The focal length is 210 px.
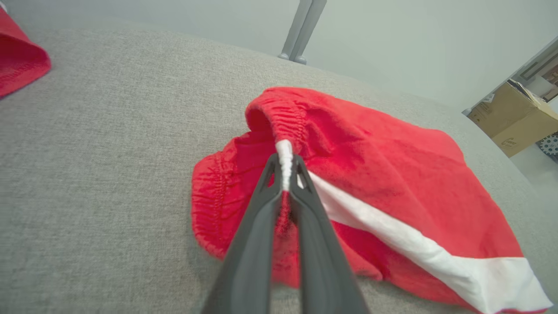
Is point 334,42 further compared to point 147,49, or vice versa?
point 334,42

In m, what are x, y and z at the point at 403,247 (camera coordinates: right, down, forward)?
(0.080, 0.061, 0.133)

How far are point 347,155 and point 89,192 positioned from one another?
6.24 inches

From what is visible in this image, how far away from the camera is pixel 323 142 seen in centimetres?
14.8

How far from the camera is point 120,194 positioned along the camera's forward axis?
122 millimetres

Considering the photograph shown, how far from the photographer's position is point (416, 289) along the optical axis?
14.8cm

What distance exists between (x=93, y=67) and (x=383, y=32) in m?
0.665

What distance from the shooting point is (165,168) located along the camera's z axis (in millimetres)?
141

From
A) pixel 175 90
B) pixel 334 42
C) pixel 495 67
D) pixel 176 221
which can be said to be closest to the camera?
pixel 176 221

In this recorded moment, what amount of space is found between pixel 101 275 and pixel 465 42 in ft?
3.141

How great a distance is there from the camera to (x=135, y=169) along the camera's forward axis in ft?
0.437

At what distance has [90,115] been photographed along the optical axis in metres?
0.144

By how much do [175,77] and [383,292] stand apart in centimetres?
24.8

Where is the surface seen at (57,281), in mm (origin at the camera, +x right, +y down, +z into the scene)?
(-102, 60, 92)

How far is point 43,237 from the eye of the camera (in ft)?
0.322

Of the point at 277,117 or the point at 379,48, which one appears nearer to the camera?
the point at 277,117

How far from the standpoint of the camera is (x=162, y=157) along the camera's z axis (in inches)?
5.71

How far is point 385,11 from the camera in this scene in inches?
21.28

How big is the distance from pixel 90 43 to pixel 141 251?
0.200 metres

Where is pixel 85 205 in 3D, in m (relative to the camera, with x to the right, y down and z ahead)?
(-0.105, 0.029, 0.113)

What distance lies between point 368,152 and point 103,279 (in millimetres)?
164

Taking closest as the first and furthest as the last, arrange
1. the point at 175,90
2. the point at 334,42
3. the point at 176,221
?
the point at 176,221 < the point at 175,90 < the point at 334,42

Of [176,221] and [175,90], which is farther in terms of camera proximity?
[175,90]
